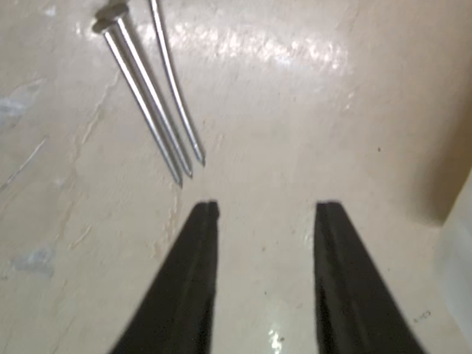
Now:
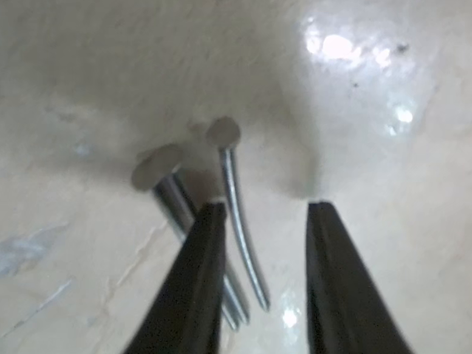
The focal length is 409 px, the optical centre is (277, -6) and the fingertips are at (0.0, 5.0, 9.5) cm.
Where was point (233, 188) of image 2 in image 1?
[164, 43]
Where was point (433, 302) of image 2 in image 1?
[336, 157]
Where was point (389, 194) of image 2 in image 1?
[281, 49]
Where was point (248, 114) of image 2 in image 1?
out of view
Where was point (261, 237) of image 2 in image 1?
[190, 91]
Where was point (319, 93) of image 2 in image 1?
out of view
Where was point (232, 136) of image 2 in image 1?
out of view
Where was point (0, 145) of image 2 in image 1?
out of view
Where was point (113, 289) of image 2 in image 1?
[79, 148]
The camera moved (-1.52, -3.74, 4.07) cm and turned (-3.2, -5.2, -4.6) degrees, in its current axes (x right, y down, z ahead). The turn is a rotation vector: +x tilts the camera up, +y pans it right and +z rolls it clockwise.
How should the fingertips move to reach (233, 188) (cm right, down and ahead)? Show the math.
In image 1: (164, 43)
Lens distortion: small
Corrected for the turn = (164, 43) rotated by (3.2, 5.2, 4.6) degrees = (201, 12)
Shift in y = 12 - 188 = -176 px
Pixels from centre = 12 - (-6) = 18 px
Depth = (focal length * move down - pixels from centre * move ahead) / shift = (409 * (-3.74) - 18 * 4.07) / (-176) = (-1529.66 - 73.26) / (-176) = -1602.92 / (-176) = 9.1 cm
Right of the camera: about -1.0 cm
Down from the camera: about 4.0 cm
Offset = (right, down, depth) - fingertips = (-1.0, 4.0, 9.1) - (0.0, 5.0, 9.5) = (-1.0, -1.0, -0.4) cm
Is that point where the fingertips would close? maybe
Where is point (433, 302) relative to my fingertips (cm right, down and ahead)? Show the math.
In image 1: (336, 157)
Lens distortion: small
Corrected for the turn = (336, 157) rotated by (3.2, 5.2, 4.6) degrees = (360, 139)
Shift in y = 139 - 302 = -163 px
Pixels from centre = 139 - (-6) = 145 px
Depth = (focal length * move down - pixels from centre * move ahead) / shift = (409 * (-3.74) - 145 * 4.07) / (-163) = (-1529.66 - 590.15) / (-163) = -2119.81 / (-163) = 13.0 cm
Right of the camera: about 5.0 cm
Down from the camera: about 9.2 cm
Offset = (right, down, depth) - fingertips = (5.0, 9.2, 13.0) - (0.0, 5.0, 9.5) = (5.0, 4.2, 3.5) cm
Is that point where the fingertips would close? no
